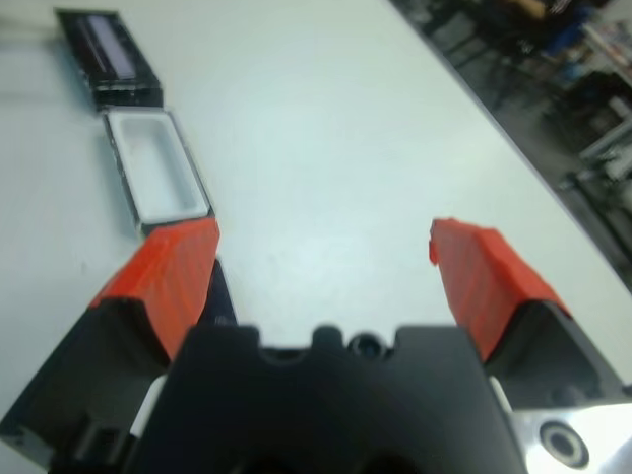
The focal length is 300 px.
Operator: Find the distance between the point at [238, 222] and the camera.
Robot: 241mm
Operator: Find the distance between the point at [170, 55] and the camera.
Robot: 317mm
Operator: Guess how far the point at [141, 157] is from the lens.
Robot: 214mm
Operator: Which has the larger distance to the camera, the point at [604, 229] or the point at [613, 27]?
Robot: The point at [613, 27]
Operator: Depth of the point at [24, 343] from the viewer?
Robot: 153mm
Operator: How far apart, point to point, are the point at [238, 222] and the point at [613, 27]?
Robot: 3615mm
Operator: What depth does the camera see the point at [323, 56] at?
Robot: 441mm
